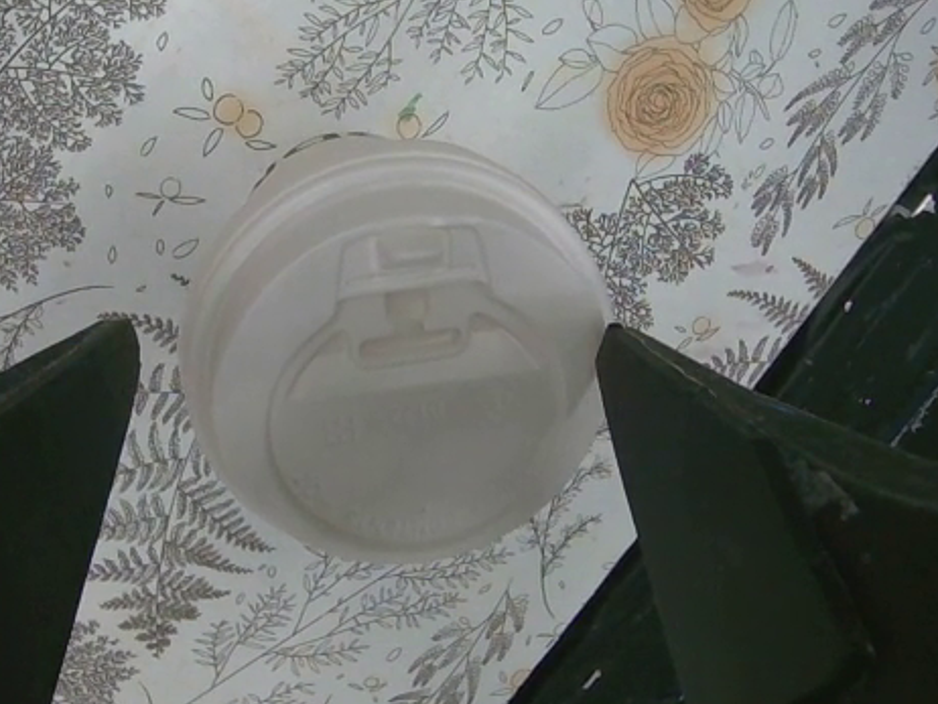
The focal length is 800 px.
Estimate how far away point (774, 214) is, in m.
0.29
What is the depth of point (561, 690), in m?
0.35
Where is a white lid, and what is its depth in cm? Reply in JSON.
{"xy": [398, 311], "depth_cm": 14.4}
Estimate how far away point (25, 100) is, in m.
0.24
